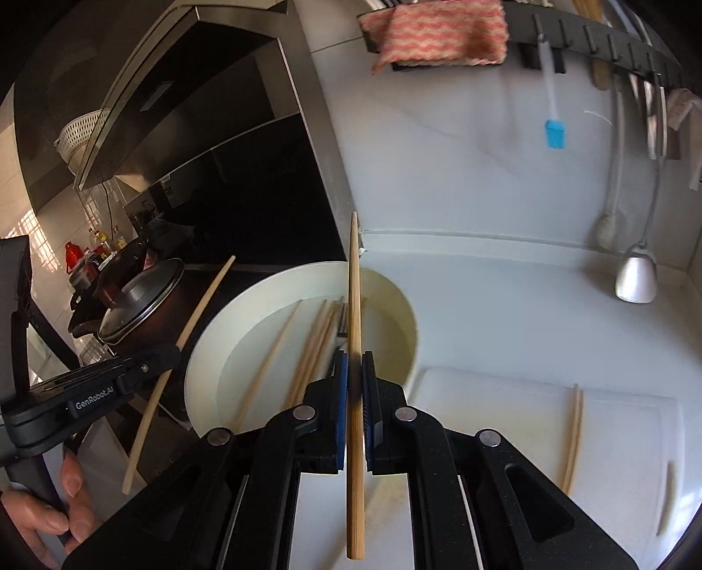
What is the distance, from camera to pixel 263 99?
31.2cm

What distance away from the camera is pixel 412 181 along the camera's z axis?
1.356ft

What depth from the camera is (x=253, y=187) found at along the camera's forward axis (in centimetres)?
44.5

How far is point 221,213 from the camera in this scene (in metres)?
0.525

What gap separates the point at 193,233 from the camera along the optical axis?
625 mm

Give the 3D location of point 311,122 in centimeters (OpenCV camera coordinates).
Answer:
(-6.2, -26.4, 33.7)

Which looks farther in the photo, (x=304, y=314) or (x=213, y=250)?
(x=213, y=250)

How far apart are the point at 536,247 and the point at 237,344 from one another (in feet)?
1.697

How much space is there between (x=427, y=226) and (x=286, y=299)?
0.275 metres

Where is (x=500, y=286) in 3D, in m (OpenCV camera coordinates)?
(0.232, -0.021, 0.378)

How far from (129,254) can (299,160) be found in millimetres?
500

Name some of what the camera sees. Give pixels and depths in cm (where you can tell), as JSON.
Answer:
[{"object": "white cutting board", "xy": [623, 439]}, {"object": "bowl", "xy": [246, 307], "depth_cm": 39.2}]

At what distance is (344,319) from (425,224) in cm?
23.5

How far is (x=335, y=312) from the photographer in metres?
0.381

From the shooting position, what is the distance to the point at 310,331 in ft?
1.205

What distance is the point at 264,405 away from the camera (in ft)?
0.972

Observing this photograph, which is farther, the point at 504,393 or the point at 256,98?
the point at 256,98
